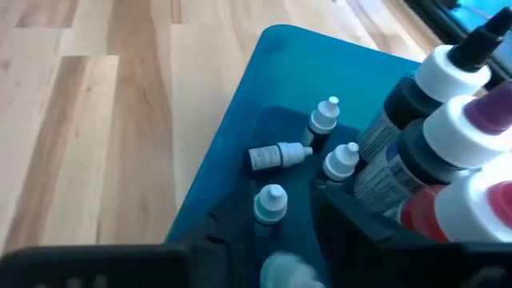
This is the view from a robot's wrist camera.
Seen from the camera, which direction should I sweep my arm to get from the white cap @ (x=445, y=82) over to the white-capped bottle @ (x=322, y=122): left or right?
Left
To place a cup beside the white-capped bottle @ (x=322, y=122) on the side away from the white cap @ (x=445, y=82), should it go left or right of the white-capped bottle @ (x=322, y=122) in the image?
Left
